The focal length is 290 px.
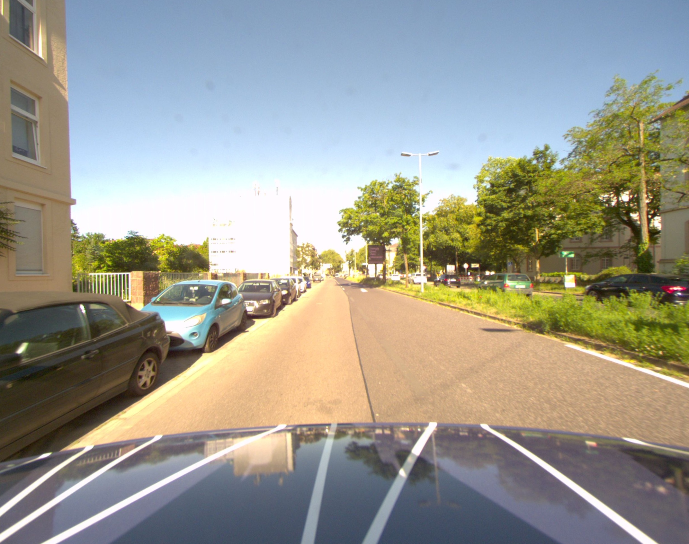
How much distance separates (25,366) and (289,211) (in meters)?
76.1

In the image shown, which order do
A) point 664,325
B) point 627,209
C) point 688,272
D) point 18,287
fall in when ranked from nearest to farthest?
point 664,325
point 18,287
point 688,272
point 627,209

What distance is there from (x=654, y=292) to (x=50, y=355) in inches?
691

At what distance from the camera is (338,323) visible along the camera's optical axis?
33.0ft

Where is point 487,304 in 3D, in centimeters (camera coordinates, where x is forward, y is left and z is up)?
(1109, -534, -121)

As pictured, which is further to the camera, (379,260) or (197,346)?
(379,260)

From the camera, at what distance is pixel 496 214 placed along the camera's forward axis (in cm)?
2977

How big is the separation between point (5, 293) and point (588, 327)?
1535 centimetres

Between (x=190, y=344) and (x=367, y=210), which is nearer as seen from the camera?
(x=190, y=344)

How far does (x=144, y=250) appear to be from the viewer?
30.8m

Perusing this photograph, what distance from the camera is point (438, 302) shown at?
13.9 meters

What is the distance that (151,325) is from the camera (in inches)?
169

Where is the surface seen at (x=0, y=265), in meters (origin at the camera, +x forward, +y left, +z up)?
(8.43, 10.34, 0.19)

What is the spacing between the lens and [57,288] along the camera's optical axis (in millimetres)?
10153

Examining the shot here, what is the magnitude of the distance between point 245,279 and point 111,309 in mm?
20820

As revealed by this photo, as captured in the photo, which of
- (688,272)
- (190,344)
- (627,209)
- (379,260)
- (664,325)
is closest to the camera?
(190,344)

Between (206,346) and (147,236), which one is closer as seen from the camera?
(206,346)

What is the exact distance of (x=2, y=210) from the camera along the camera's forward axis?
8540mm

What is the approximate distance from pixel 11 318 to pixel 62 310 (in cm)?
54

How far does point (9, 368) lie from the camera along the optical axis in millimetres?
2343

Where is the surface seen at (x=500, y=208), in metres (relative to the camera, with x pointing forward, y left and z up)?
(26.67, -13.91, 5.66)

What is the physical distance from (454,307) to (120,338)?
11227 mm

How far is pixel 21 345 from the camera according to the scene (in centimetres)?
247
